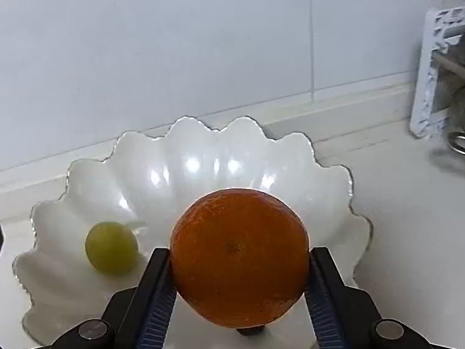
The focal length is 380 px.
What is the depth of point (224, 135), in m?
0.381
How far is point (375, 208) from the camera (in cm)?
36.0
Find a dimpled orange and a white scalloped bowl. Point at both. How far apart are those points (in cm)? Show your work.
Dimpled orange: at (239, 247), depth: about 10.4 cm
White scalloped bowl: at (150, 180), depth: about 37.8 cm
Offset across the image: about 9.1 cm
Depth offset = 37.8 - 10.4 = 27.4 cm
Straight-line distance = sqrt(offset across the image^2 + depth offset^2) = sqrt(9.1^2 + 27.4^2) = 28.9 cm
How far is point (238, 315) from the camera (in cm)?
10.3
